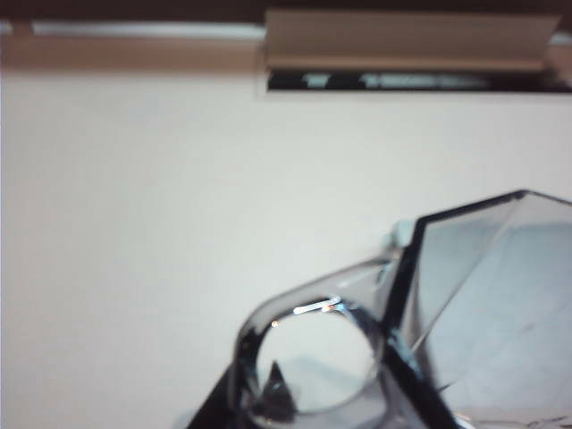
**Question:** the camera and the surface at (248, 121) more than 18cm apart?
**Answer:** Yes

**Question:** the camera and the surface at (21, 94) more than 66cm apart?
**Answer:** No

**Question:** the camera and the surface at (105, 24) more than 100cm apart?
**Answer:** No

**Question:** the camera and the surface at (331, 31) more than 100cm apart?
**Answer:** No

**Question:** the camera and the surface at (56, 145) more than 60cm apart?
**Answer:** No

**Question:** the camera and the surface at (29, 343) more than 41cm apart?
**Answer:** No

